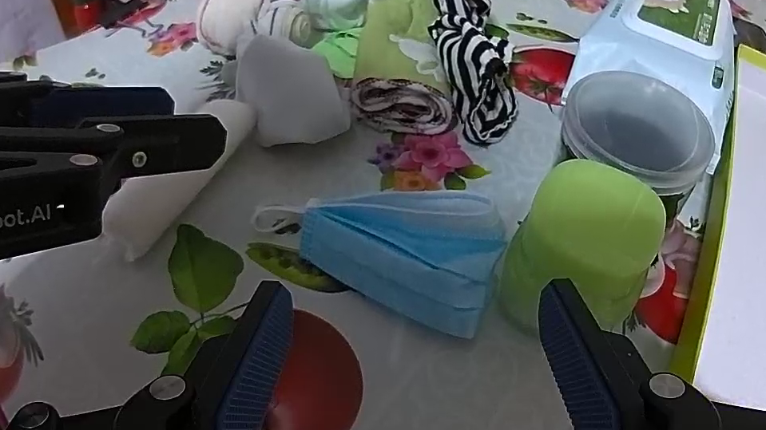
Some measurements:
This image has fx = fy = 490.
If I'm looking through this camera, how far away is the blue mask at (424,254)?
around 18.2 cm
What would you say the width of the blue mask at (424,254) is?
around 4.7 cm
